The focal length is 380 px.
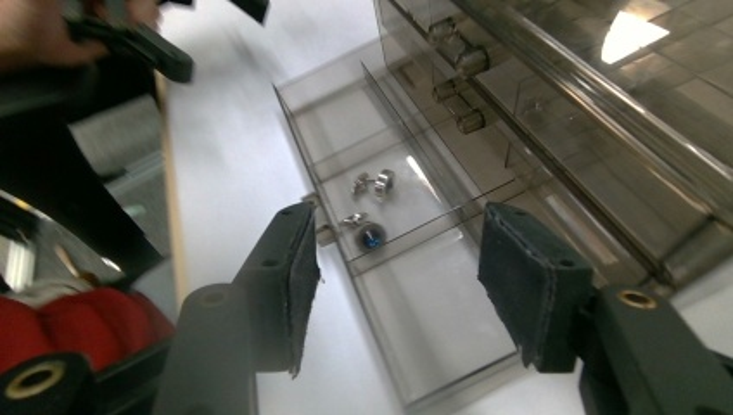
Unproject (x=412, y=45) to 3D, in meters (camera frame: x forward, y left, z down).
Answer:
(0.229, -0.028, -0.098)

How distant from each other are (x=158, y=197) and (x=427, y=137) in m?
1.225

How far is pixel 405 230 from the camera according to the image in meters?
0.214

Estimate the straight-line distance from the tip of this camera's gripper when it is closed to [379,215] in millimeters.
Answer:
111

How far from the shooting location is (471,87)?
167 mm

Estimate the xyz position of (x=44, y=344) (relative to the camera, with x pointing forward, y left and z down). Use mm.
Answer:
(283, 244, 105)

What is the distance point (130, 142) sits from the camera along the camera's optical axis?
1435 mm

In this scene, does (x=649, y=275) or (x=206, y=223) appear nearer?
(x=649, y=275)

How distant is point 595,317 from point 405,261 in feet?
0.453

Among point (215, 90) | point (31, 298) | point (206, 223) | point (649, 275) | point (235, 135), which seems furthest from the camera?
point (31, 298)

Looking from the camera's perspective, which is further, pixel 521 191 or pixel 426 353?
pixel 521 191

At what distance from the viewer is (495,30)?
141mm

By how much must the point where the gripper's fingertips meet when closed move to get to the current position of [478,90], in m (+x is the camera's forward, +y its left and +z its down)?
(0.051, -0.040, -0.057)

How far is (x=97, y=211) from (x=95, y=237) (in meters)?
0.046

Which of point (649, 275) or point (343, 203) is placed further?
point (343, 203)

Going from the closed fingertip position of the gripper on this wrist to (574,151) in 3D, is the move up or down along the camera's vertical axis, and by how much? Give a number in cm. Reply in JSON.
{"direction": "up", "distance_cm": 2.5}

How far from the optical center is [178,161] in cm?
29.4

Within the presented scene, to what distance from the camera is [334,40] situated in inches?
13.02

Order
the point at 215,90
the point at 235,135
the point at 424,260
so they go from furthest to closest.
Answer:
the point at 215,90
the point at 235,135
the point at 424,260

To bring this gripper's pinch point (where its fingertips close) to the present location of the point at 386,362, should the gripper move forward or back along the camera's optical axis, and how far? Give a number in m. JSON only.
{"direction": "forward", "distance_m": 0.067}

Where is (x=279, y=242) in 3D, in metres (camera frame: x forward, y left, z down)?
(0.081, 0.019, 0.008)

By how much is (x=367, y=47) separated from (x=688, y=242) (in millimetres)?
272

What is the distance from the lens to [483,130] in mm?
181

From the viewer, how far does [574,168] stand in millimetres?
130

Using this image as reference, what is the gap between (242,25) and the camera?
384mm

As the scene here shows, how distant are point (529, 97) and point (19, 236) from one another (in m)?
1.672

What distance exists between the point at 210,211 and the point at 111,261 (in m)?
0.361
